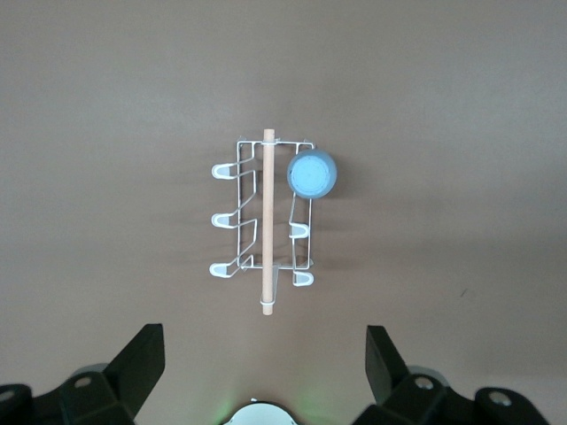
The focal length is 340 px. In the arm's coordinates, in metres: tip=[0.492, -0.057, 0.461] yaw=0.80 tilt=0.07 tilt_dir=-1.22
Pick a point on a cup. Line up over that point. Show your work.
Cup: at (312, 173)
Going straight down, the gripper lands at: (288, 211)
Gap right in the image ≈ 0.036 m
Gap up in the image ≈ 0.071 m
Image right, in the arm's axes = (cos(yaw), sin(yaw)) = (cos(0.80), sin(0.80)) = (0.697, 0.717)
Image up, in the arm's axes = (-sin(yaw), cos(yaw)) = (-0.717, 0.697)
Move = gap right × image right + gap up × image up = 0.036 × (0.697, 0.717) + 0.071 × (-0.717, 0.697) = (-0.026, 0.075) m
New position = tip + move = (0.492, -0.057) + (-0.026, 0.075) = (0.466, 0.018) m
Distance to move = √((-0.026)² + 0.075²) = 0.079 m
Already lined up (within 0.02 m)? 0.079 ≥ 0.02, so no
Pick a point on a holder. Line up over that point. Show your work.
Holder: at (266, 218)
Going straight down, the gripper lands at: (288, 211)
Gap right in the image ≈ -0.026 m
Gap up in the image ≈ 0.015 m (as if seen from straight overhead; perspective puts the point's pixel below the landing spot)
Image right, in the arm's axes = (cos(yaw), sin(yaw)) = (cos(0.80), sin(0.80)) = (0.697, 0.717)
Image up, in the arm's axes = (-sin(yaw), cos(yaw)) = (-0.717, 0.697)
Move = gap right × image right + gap up × image up = -0.026 × (0.697, 0.717) + 0.015 × (-0.717, 0.697) = (-0.029, -0.008) m
New position = tip + move = (0.492, -0.057) + (-0.029, -0.008) = (0.463, -0.065) m
Distance to move = √((-0.029)² + (-0.008)²) = 0.030 m
Already lined up (within 0.02 m)? 0.030 ≥ 0.02, so no
